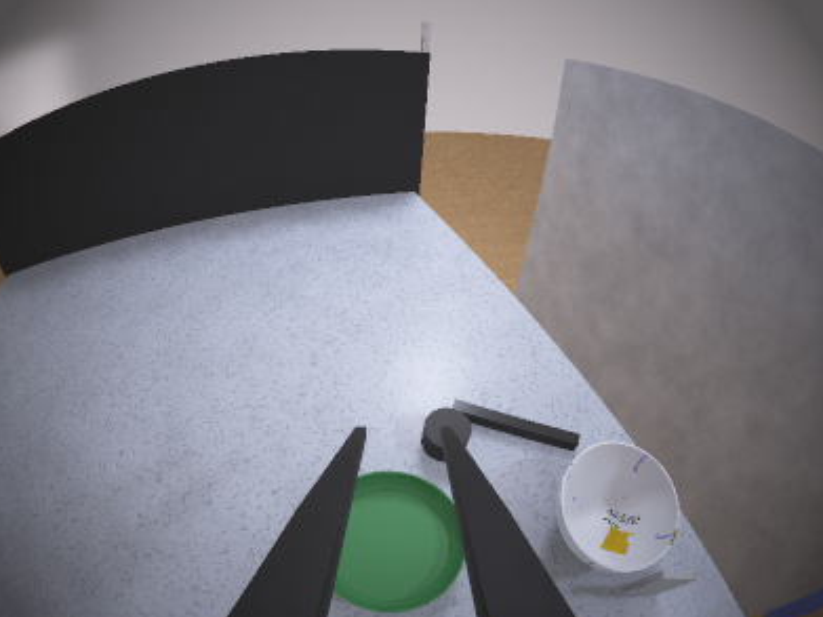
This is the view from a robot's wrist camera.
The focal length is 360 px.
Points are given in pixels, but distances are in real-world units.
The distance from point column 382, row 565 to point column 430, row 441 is 9.8 centimetres.
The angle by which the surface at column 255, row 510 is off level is 0 degrees.
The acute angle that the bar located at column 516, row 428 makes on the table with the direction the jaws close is 21 degrees.
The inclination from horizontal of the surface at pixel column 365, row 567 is 0 degrees.
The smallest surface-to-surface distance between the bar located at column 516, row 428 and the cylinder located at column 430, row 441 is 0.7 centimetres.
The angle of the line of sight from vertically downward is 51 degrees.
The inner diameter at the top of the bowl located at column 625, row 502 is 9.7 centimetres.
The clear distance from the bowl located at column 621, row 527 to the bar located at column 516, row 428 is 2.7 centimetres.
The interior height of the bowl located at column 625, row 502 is 4.2 centimetres.
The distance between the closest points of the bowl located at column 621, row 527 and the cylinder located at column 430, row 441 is 7.6 centimetres.
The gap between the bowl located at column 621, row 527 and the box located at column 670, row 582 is 0.7 centimetres.
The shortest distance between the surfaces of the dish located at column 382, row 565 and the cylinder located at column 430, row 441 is 2.8 centimetres.
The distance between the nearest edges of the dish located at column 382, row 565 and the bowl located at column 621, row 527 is 6.1 centimetres.
